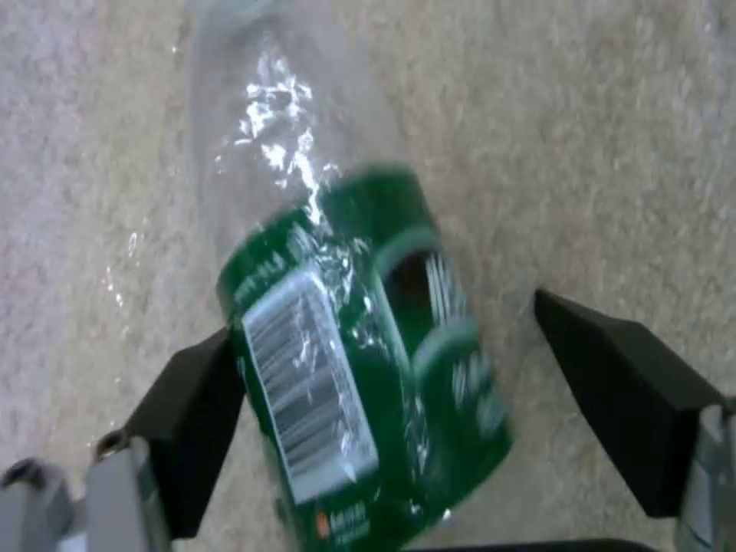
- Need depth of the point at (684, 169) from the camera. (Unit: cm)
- 10.4cm
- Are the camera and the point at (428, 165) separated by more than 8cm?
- yes
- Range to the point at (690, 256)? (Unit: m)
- 0.105m
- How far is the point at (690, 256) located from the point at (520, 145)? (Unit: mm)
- 52mm
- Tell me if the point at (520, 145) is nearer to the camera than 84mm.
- no
